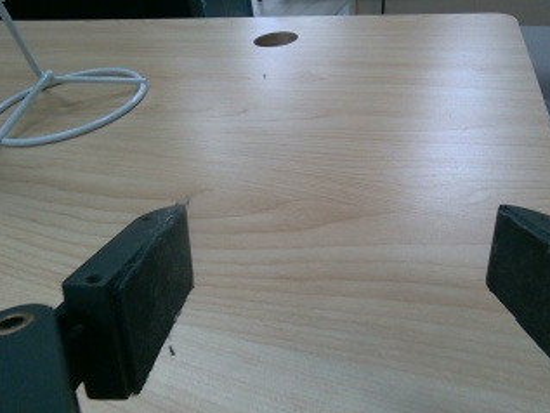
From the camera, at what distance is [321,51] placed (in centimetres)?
37.2

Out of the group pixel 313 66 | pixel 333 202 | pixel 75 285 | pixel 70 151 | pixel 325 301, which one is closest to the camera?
pixel 75 285

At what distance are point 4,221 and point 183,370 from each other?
0.164 meters

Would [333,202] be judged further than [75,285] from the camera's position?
Yes

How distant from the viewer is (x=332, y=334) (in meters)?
0.148

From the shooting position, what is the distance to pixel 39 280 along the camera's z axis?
197 millimetres

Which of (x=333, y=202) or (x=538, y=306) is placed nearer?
(x=538, y=306)

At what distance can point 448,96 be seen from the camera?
272 millimetres

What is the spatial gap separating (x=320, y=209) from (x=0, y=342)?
0.159m

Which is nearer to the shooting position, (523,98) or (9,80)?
(523,98)

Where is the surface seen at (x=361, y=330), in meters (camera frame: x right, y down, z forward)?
(0.035, 0.049, 0.147)

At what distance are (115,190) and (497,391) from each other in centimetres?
22.7

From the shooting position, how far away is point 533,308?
7.7 centimetres

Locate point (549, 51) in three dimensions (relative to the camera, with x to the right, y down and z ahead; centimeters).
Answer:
(136.4, -77.5, 174.4)

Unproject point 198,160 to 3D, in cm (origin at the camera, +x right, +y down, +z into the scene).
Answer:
(-5.0, -3.1, 25.6)

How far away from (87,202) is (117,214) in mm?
27

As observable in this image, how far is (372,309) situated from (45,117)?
1.070 ft

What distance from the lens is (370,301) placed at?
157 millimetres

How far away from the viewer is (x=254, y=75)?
1.148ft

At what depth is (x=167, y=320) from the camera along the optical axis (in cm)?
8.6

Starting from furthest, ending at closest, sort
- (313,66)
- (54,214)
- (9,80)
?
(9,80) > (313,66) > (54,214)

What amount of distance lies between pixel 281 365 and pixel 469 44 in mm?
342

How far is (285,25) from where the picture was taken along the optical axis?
453mm
